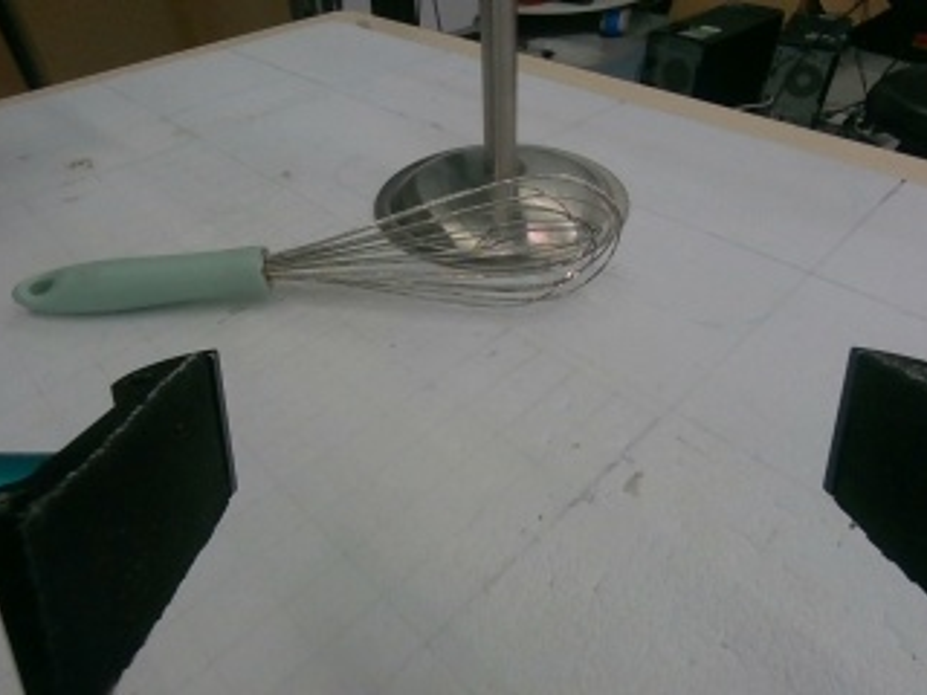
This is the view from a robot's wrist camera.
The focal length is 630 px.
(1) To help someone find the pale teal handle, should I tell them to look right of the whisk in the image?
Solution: No
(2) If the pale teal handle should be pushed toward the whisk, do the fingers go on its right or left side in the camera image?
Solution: Left
